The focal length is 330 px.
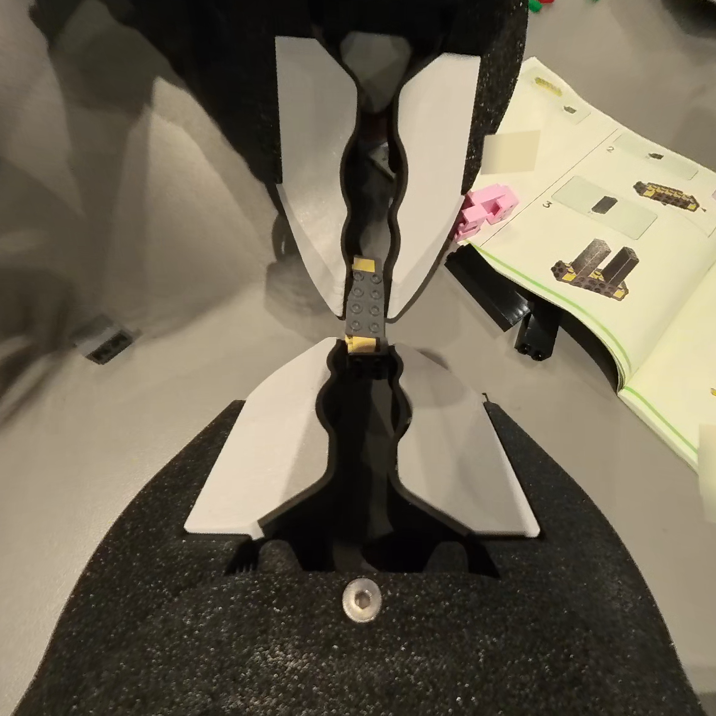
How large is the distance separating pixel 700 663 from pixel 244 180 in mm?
303

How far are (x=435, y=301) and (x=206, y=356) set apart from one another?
11.2 cm

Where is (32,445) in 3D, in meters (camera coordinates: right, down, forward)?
(-0.119, 0.032, 0.125)

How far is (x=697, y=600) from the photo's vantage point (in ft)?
0.461

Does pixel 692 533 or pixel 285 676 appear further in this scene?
pixel 692 533

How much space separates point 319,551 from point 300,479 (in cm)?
7.4

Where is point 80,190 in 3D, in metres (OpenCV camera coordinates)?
(-0.130, -0.078, 0.163)

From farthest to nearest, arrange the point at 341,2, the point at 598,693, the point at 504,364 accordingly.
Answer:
the point at 504,364, the point at 341,2, the point at 598,693

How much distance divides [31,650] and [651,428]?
0.874ft

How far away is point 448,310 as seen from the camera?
172 mm

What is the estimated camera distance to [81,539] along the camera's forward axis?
0.117 meters

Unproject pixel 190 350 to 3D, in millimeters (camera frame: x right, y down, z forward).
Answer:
(-72, -3, 145)

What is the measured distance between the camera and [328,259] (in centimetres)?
13.4

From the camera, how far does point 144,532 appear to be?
62 mm

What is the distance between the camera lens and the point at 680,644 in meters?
0.134

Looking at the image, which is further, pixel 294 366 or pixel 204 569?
pixel 294 366

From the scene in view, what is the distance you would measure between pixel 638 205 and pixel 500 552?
0.240 metres

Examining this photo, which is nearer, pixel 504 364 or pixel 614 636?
pixel 614 636

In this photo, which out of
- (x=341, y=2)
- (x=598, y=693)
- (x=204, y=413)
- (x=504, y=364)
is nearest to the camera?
(x=598, y=693)

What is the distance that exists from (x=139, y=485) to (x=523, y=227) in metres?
0.226

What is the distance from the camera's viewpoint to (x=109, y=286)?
14.9 cm

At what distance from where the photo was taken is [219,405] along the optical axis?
5.50 inches

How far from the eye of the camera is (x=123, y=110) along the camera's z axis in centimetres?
18.1
